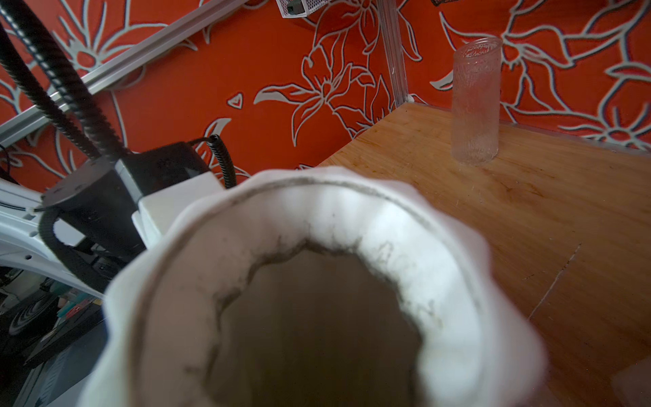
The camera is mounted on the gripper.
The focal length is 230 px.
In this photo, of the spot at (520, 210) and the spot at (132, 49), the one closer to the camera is the spot at (520, 210).
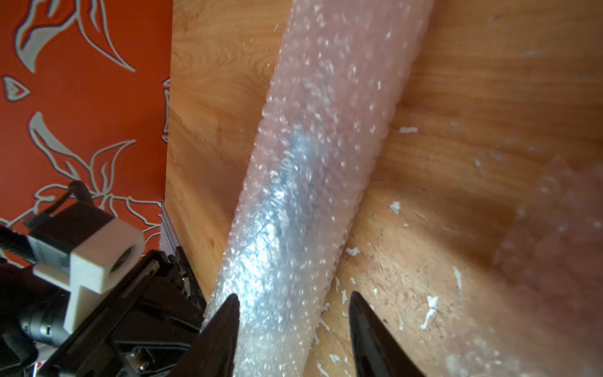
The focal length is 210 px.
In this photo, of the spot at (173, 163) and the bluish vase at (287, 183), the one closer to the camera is the bluish vase at (287, 183).
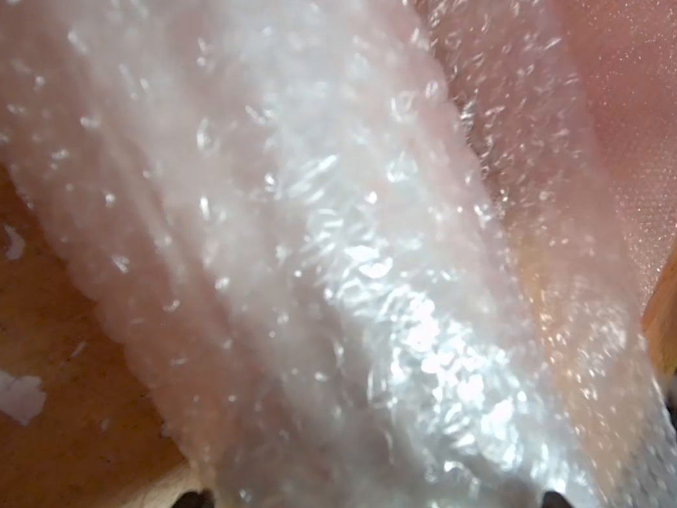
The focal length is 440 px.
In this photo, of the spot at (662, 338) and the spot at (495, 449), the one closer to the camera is the spot at (495, 449).
